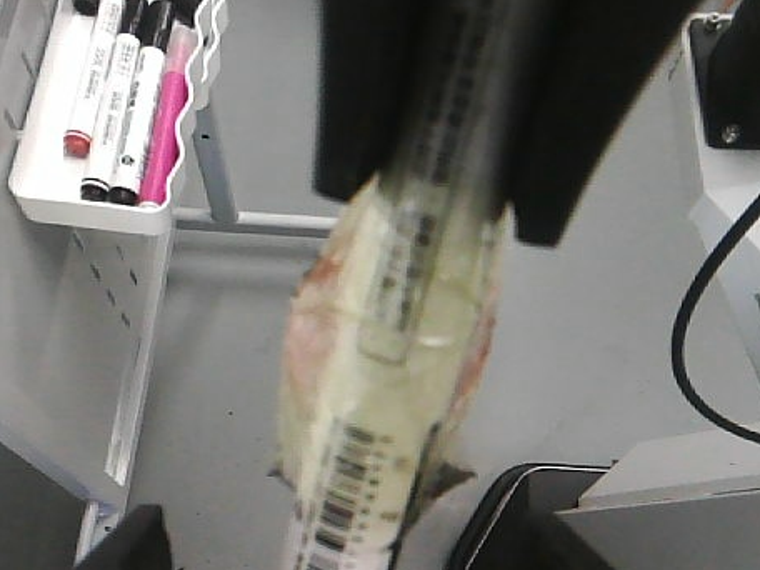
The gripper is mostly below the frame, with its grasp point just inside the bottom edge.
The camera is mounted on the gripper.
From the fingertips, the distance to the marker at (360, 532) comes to 0.022 m.
